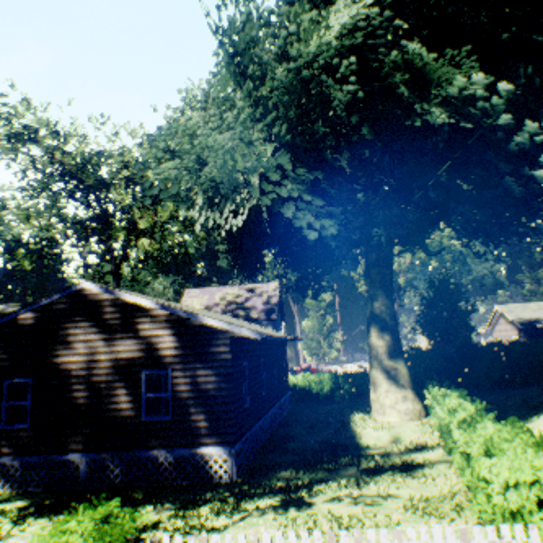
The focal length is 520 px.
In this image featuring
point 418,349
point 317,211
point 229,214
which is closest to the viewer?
point 317,211

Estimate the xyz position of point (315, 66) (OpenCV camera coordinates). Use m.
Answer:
(1.45, -6.80, 16.27)

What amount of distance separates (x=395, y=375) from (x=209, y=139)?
1446 centimetres

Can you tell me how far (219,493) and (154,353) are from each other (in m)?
4.92

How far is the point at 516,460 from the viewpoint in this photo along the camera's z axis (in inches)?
342

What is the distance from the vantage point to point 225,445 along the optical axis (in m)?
18.1

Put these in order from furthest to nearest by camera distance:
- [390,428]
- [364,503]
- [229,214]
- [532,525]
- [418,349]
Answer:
[418,349]
[229,214]
[390,428]
[364,503]
[532,525]

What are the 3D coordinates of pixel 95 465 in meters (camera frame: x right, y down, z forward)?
(-5.84, 6.22, 18.67)

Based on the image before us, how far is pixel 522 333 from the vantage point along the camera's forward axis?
49994mm

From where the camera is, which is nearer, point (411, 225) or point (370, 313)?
point (411, 225)

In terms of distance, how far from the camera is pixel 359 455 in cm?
2045

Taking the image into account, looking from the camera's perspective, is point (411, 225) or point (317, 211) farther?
point (317, 211)

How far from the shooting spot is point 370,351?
88.2 ft

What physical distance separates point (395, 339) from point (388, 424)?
13.7 feet

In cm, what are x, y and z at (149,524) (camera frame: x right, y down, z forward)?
(-307, 616, 1437)

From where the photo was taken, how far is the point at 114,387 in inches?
741

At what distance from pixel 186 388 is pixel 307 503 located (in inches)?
218

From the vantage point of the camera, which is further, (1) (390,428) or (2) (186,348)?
(1) (390,428)

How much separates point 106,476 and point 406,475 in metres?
10.5

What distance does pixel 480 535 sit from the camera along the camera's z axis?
325 inches

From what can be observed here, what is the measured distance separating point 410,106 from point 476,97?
90.1 inches

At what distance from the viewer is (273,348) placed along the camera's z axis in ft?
99.6

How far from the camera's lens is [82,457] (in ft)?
61.2
